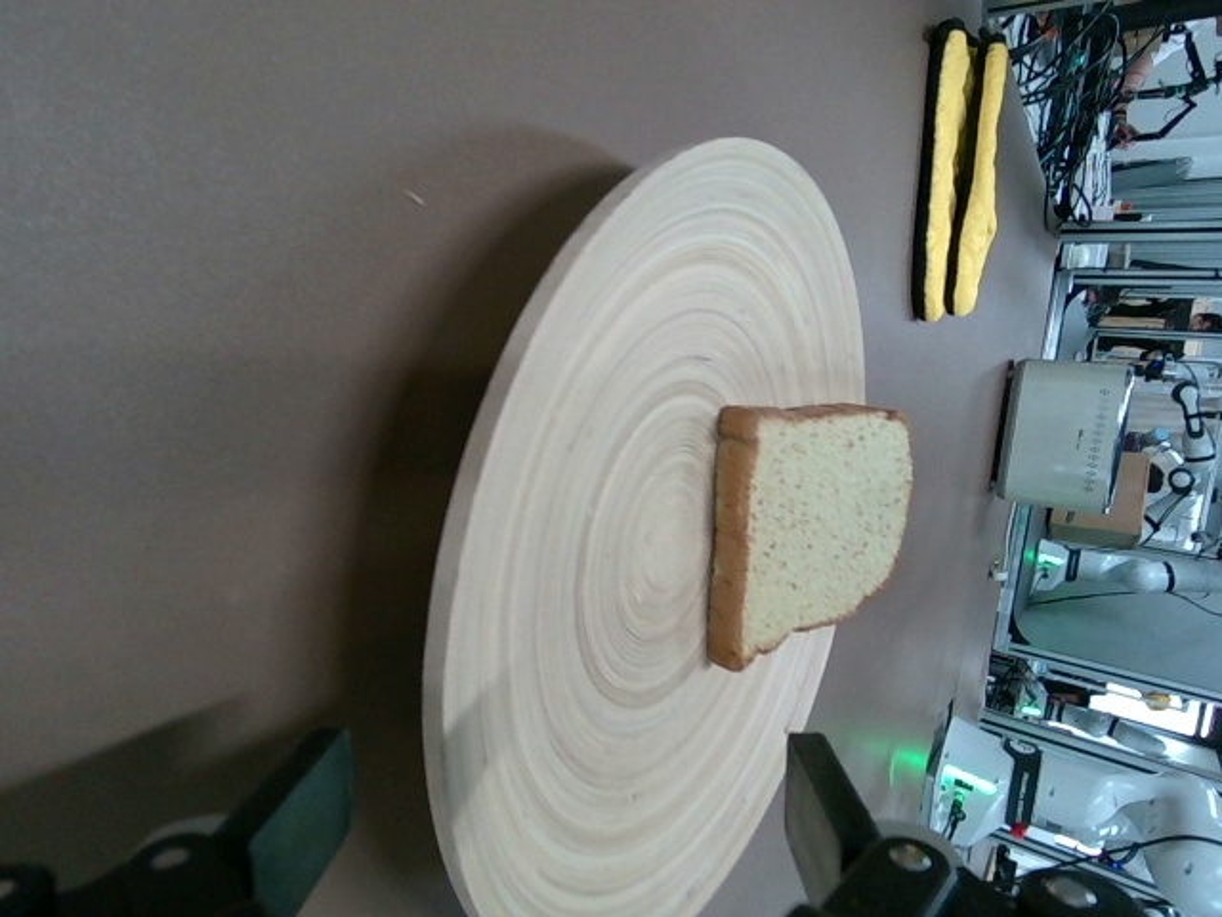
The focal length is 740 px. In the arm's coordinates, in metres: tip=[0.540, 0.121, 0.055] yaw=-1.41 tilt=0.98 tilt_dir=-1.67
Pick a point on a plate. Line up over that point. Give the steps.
Plate: pixel (611, 497)
Going straight down, the gripper lands at: (470, 701)
Offset right in the picture ≈ 0.091 m
Offset up in the picture ≈ 0.022 m
Picture right, in the arm's axes = (cos(yaw), sin(yaw)) = (cos(-1.41), sin(-1.41)) = (0.160, -0.987)
Picture up, in the arm's axes = (-sin(yaw), cos(yaw)) = (0.987, 0.160)
Move = offset right * picture right + offset up * picture up = 0.091 * (0.160, -0.987) + 0.022 * (0.987, 0.160) = (0.036, -0.086) m
Goal = tip + move = (0.540, 0.121) + (0.036, -0.086) = (0.576, 0.035) m
Distance to move = sqrt(0.036^2 + (-0.086)^2) = 0.093 m
Lined up before the move (within 0.02 m)? 0.093 >= 0.02, so no
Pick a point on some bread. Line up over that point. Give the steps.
Bread: pixel (810, 526)
Going straight down, the gripper lands at: (470, 701)
Offset right in the picture ≈ 0.208 m
Offset up in the picture ≈ -0.023 m (measured parallel to the ground, though from here the point appears above the landing spot)
Picture right, in the arm's axes = (cos(yaw), sin(yaw)) = (cos(-1.41), sin(-1.41)) = (0.160, -0.987)
Picture up, in the arm's axes = (-sin(yaw), cos(yaw)) = (0.987, 0.160)
Move = offset right * picture right + offset up * picture up = 0.208 * (0.160, -0.987) + (-0.023) * (0.987, 0.160) = (0.011, -0.209) m
Goal = tip + move = (0.540, 0.121) + (0.011, -0.209) = (0.551, -0.088) m
Distance to move = sqrt(0.011^2 + (-0.209)^2) = 0.209 m
Lined up before the move (within 0.02 m)? 0.209 >= 0.02, so no
